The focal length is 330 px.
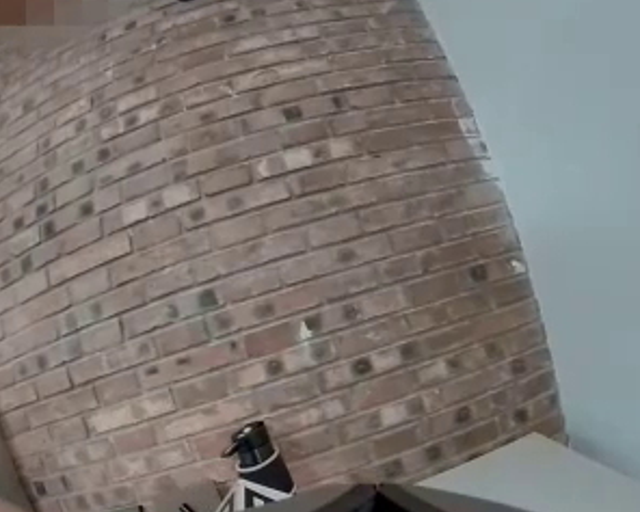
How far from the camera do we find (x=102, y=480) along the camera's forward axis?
598 millimetres

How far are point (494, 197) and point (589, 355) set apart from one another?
0.413 meters

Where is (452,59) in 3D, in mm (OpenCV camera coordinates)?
(317, -520, 769)

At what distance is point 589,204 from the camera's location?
1.519ft

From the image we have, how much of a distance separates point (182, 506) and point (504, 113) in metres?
1.085

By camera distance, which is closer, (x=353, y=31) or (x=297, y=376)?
(x=297, y=376)

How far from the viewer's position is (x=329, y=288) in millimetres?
673

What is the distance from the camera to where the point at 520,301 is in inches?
25.94

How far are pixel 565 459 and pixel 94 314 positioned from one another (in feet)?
3.413

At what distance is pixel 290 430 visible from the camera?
2.022ft

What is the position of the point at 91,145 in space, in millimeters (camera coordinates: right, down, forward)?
(-560, -285, 758)

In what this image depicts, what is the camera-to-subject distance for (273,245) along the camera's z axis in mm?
693

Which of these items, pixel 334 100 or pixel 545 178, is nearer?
pixel 545 178

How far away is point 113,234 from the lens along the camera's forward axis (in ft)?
2.327

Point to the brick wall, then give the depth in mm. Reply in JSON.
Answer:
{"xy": [238, 210], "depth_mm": 710}

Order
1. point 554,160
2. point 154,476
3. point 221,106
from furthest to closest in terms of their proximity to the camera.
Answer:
point 221,106 → point 154,476 → point 554,160

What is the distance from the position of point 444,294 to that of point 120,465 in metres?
0.823

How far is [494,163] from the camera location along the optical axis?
72.1cm
